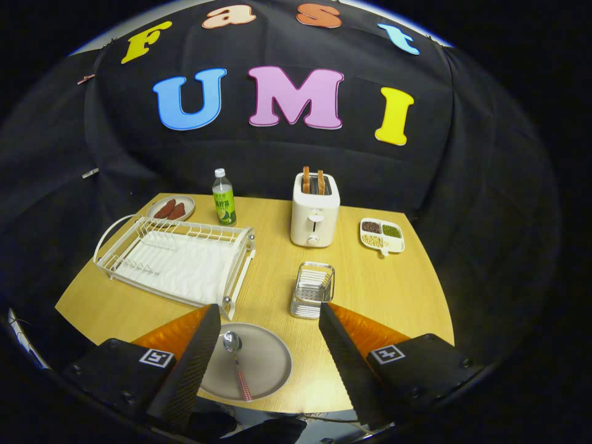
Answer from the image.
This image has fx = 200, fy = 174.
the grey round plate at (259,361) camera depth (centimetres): 27.8
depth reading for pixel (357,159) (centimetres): 76.1
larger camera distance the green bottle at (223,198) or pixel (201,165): pixel (201,165)
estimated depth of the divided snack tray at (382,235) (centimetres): 61.3
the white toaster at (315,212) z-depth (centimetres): 49.8
